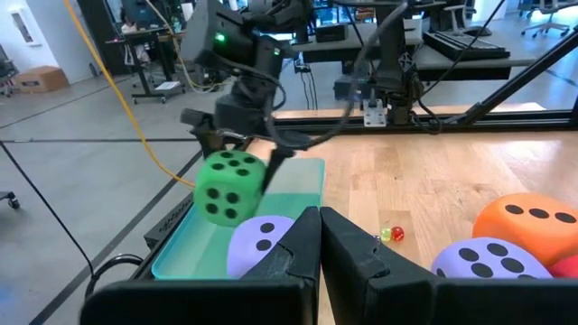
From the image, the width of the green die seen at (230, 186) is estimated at 9 centimetres.
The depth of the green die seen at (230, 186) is 37 centimetres.
